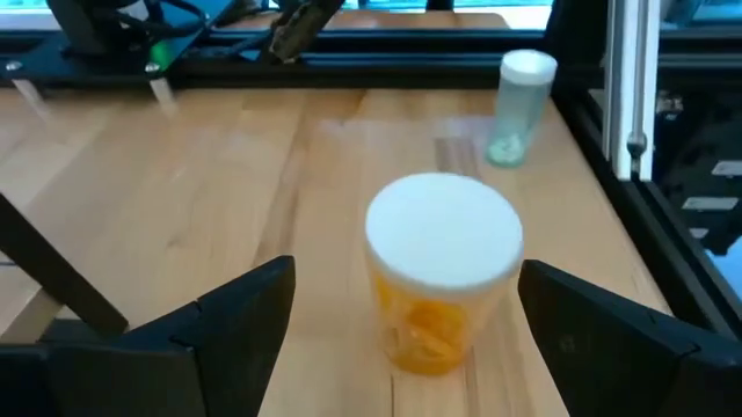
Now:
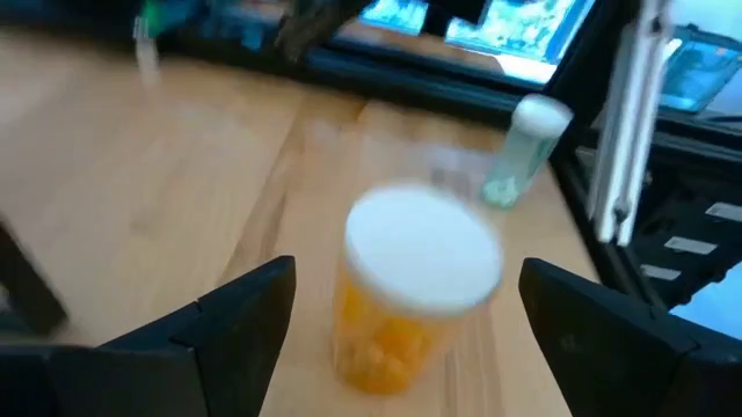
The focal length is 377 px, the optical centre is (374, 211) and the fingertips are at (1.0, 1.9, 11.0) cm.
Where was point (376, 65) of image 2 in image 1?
[371, 52]
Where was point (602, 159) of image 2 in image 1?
[608, 95]
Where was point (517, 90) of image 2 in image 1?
[522, 43]
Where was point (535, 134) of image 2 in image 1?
[523, 87]
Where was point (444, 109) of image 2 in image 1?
[444, 80]
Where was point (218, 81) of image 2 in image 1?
[227, 102]
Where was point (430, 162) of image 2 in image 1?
[433, 136]
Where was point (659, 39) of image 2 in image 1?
out of view
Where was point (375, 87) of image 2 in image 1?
[372, 73]
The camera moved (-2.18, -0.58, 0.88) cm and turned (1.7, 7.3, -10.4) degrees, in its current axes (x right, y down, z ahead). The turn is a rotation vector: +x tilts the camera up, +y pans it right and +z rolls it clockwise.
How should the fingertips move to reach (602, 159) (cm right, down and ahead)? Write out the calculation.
Same point in image 1: (608, 95)
Lens distortion: small
Without the rotation = (608, 95) rotated by (-1.7, -7.3, 10.4) degrees = (559, 151)
Disparity in x = 559 - 602 = -43 px
Pixels from centre = 559 - 374 = 185 px
Depth = (focal length · move right - pixels from centre · move ahead) / disparity = (377 · (-2.18) - 185 · 0.88) / (-43) = (-821.86 - 162.8) / (-43) = -984.66 / (-43) = 22.9 cm
Right of the camera ≈ 14.0 cm
Down from the camera ≈ -3.2 cm
Offset = (right, down, depth) - fingertips = (14.0, -3.2, 22.9) - (1.0, 1.9, 11.0) = (13.0, -5.1, 11.9) cm
Is that point where the fingertips would close? no
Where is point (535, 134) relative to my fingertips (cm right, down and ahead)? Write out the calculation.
Same point in image 1: (523, 87)
Lens distortion: small
Without the rotation = (523, 87) rotated by (-1.7, -7.3, 10.4) degrees = (487, 127)
Disparity in x = 487 - 535 = -48 px
Pixels from centre = 487 - 374 = 113 px
Depth = (focal length · move right - pixels from centre · move ahead) / disparity = (377 · (-2.18) - 113 · 0.88) / (-48) = (-821.86 - 99.44) / (-48) = -921.3 / (-48) = 19.2 cm
Right of the camera = (x - centre x) · depth / focal length = (535 - 374) · 19.2 / 377 = 8.2 cm
Down from the camera = (y - centre y) · depth / focal length = (134 - 211) · 19.2 / 377 = -3.9 cm
Offset = (right, down, depth) - fingertips = (8.2, -3.9, 19.2) - (1.0, 1.9, 11.0) = (7.2, -5.8, 8.2) cm
Is that point where the fingertips would close? no
